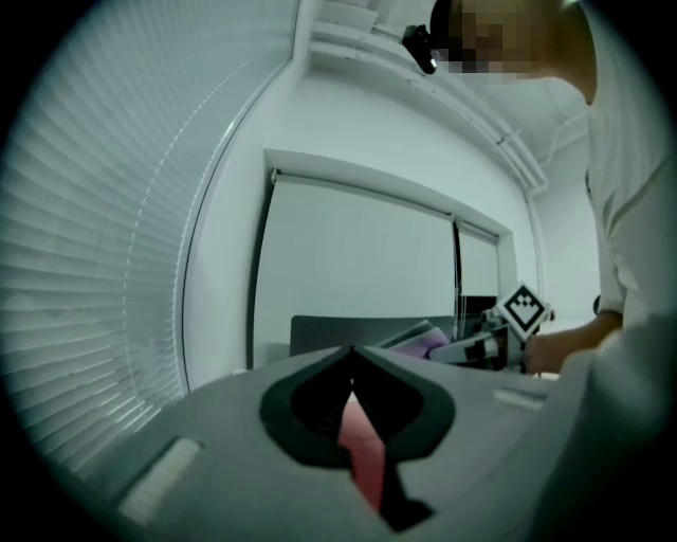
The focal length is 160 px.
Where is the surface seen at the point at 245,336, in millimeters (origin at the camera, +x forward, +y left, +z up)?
(771, 544, -378)

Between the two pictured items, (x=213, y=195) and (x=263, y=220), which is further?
(x=263, y=220)

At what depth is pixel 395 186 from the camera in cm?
98.9

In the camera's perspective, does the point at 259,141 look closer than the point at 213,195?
No

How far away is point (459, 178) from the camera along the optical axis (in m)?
1.089

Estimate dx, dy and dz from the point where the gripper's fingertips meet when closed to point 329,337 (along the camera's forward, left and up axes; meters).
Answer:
(0.508, 0.065, -0.226)

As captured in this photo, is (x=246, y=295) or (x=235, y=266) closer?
(x=235, y=266)

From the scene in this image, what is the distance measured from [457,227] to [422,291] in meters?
0.774

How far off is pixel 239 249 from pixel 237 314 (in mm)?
314

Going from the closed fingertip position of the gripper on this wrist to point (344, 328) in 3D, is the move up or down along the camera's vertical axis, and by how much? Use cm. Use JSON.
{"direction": "down", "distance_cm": 19.5}

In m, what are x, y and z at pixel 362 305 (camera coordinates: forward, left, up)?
(0.895, -0.107, -0.211)

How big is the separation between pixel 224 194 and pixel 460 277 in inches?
64.06

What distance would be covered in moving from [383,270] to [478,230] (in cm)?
124.0

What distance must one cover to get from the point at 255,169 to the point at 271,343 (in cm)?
89.8

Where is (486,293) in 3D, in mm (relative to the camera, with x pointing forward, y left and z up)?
(1266, -1409, -252)

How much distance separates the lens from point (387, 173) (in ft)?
2.894

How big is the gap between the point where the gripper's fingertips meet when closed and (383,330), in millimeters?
625

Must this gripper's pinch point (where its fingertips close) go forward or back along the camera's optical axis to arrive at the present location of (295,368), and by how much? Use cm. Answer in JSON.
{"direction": "back", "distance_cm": 3.6}

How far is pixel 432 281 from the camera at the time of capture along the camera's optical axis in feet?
3.428

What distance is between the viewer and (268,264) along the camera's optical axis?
31.56 inches

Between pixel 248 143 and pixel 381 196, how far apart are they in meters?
0.851

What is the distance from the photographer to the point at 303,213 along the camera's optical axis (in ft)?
2.915

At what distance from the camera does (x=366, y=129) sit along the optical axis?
915 millimetres

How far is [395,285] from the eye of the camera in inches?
37.99

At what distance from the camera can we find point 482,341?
0.179m

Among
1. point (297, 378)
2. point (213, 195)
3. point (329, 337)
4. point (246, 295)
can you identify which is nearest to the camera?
point (297, 378)

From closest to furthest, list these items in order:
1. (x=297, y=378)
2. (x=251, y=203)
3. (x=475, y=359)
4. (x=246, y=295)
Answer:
(x=297, y=378) → (x=475, y=359) → (x=251, y=203) → (x=246, y=295)
